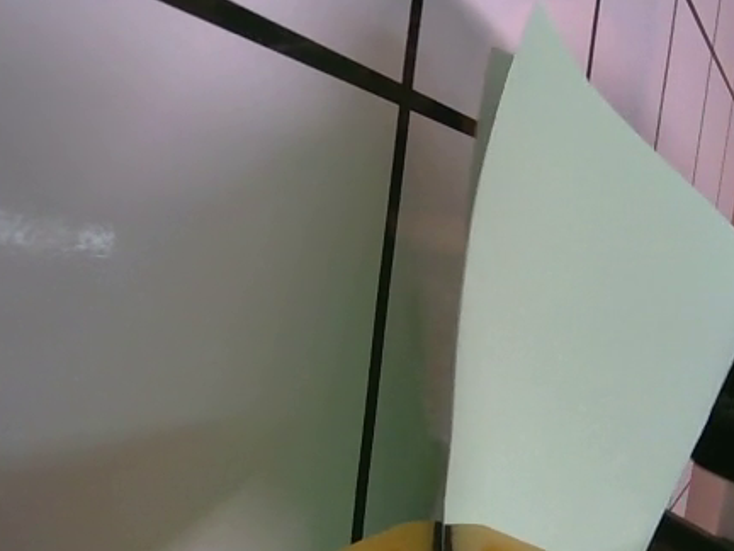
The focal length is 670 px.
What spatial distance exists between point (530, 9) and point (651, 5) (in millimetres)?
118

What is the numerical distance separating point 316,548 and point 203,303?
0.185ft

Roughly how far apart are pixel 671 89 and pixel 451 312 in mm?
211

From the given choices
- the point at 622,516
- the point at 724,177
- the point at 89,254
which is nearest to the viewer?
the point at 89,254

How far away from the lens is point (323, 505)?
0.125 m

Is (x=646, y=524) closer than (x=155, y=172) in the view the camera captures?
No

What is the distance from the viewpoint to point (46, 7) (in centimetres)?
7.5

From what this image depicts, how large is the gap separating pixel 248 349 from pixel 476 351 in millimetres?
35

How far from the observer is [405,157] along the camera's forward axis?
5.20 inches

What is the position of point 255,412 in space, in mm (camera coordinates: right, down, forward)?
(-17, 22, 107)

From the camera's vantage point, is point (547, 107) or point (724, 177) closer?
point (547, 107)

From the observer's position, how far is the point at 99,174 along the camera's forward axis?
82mm

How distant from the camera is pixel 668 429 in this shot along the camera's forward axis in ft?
0.432

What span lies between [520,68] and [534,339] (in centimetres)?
4.1

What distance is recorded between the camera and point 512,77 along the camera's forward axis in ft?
0.315

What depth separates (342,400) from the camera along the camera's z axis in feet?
0.411

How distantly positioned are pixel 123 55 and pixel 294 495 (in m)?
0.075

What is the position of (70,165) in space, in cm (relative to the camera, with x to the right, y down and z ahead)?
(-3.3, -1.2, 7.9)

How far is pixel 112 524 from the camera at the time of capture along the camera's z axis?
89 millimetres

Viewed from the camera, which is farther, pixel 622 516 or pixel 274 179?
pixel 622 516

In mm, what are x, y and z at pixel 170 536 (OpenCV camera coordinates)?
(-28, 37, 96)

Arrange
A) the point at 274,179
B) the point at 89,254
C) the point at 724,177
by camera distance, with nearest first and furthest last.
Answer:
1. the point at 89,254
2. the point at 274,179
3. the point at 724,177

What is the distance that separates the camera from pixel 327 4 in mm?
109
